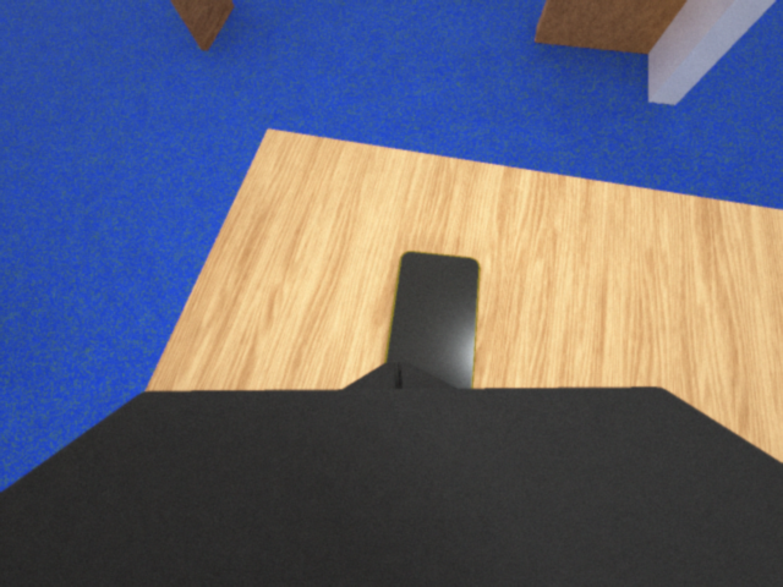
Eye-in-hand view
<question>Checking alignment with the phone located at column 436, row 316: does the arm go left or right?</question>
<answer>right</answer>
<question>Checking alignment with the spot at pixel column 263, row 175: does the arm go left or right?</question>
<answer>left</answer>
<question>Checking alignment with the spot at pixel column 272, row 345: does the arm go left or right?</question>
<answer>left</answer>
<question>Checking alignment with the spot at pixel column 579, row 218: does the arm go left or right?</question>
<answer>right</answer>
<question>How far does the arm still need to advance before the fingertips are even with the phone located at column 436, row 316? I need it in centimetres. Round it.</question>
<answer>approximately 12 centimetres</answer>
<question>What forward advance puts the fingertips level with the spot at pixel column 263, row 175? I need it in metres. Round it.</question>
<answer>approximately 0.22 metres</answer>
